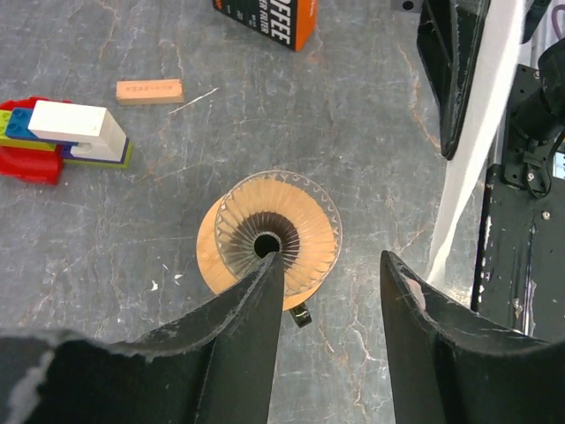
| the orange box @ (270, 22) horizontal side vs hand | Left. |
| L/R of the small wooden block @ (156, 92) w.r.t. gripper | Left. |
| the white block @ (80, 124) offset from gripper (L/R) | Left: 0.243 m. |
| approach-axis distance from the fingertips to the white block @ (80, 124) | 0.220 m. |
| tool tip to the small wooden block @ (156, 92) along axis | 0.324 m. |
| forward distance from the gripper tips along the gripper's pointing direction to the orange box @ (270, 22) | 0.423 m. |
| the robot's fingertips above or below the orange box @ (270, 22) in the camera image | Below. |
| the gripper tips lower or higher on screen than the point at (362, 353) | Higher. |
